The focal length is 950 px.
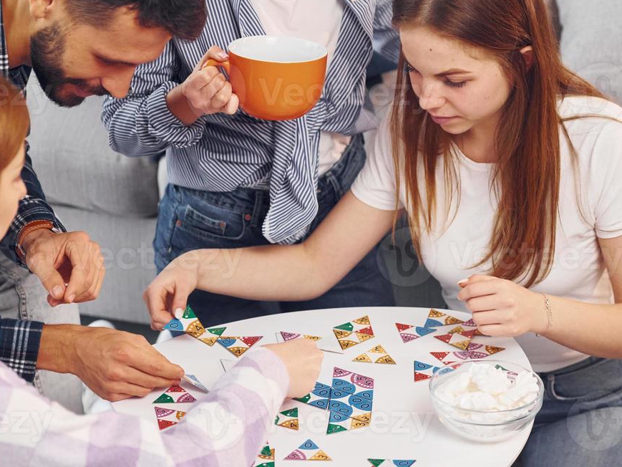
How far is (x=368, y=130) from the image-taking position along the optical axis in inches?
82.7

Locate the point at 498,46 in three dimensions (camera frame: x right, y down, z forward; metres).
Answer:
(0.28, -0.28, 1.46)

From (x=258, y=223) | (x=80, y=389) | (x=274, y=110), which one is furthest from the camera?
(x=80, y=389)

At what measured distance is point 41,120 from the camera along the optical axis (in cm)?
254

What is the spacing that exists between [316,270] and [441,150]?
0.31m

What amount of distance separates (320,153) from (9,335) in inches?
27.6

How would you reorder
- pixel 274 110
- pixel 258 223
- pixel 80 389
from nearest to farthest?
pixel 274 110 < pixel 258 223 < pixel 80 389

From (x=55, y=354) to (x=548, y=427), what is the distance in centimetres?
87

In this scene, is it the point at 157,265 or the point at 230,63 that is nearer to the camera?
the point at 230,63

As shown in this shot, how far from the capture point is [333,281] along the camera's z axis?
173 centimetres

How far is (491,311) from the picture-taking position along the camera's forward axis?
140 cm

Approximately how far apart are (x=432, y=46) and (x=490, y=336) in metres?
0.45

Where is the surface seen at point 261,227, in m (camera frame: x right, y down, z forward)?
(-0.09, -0.01, 1.80)

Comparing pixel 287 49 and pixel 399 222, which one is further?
pixel 399 222

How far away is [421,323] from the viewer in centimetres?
155

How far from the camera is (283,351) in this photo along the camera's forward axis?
1.27m

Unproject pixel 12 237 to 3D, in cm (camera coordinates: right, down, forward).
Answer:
(-50, 1, 156)

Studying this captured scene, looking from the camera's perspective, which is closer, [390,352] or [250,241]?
[390,352]

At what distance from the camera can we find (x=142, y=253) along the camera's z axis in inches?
99.3

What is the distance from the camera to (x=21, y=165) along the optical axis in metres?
0.99

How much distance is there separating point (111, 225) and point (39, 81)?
1153 millimetres

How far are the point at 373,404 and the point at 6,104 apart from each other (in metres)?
0.66

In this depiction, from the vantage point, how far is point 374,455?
122 cm
